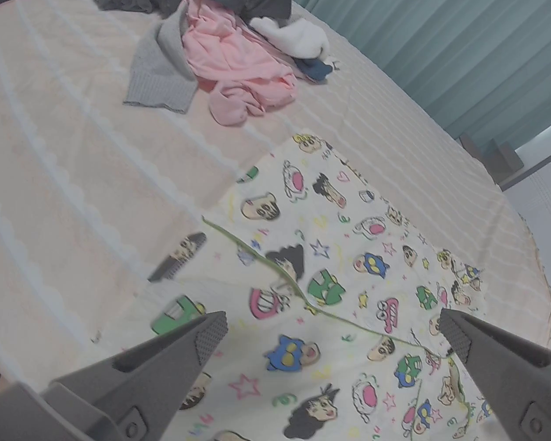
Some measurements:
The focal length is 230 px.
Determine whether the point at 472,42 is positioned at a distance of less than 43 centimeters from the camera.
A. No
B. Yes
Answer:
A. No
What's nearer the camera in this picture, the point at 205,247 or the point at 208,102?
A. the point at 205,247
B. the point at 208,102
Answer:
A. the point at 205,247
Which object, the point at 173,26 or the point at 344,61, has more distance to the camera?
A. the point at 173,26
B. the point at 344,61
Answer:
B. the point at 344,61
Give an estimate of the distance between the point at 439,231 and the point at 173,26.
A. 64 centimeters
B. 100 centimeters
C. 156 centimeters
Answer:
A. 64 centimeters
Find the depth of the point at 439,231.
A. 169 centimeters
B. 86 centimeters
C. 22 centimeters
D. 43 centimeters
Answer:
D. 43 centimeters
